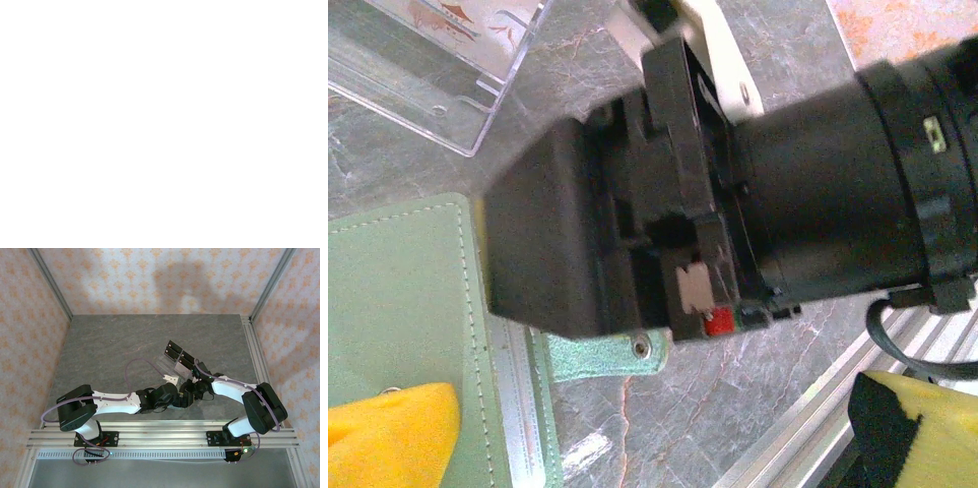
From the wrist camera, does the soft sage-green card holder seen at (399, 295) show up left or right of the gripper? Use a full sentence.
The soft sage-green card holder seen at (399, 295) is positioned to the gripper's left.
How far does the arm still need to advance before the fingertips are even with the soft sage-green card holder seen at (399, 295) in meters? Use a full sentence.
In the gripper's forward direction, the gap from the tips to the soft sage-green card holder seen at (399, 295) measures 0.020m.
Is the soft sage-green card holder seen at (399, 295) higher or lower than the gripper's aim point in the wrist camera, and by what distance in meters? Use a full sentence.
The TCP, moving up or down in the tool frame to center on the soft sage-green card holder seen at (399, 295), needs to go 0.013m up.
